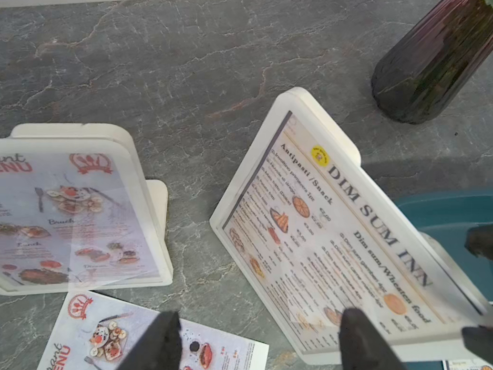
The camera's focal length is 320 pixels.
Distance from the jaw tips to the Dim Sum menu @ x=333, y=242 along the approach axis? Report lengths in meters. 0.096
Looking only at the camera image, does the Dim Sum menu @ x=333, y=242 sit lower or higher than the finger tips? higher
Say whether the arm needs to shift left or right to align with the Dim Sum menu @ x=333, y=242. right
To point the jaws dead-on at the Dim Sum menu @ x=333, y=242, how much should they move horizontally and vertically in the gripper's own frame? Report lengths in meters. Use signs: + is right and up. [0.050, -0.055]
